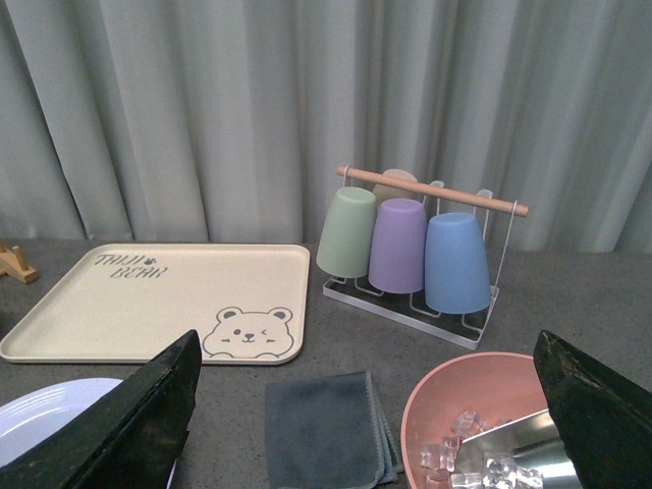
Prompt: In the picture, would the pink bowl at <494, 384> be moved right or left to get to the grey cloth at <329, 440>?
Response: Left.

Prompt: Is 10 cm of forward travel too little to carry the fingertips to the point where they line up with the grey cloth at <329, 440>? Reply YES or NO.
Response: YES.

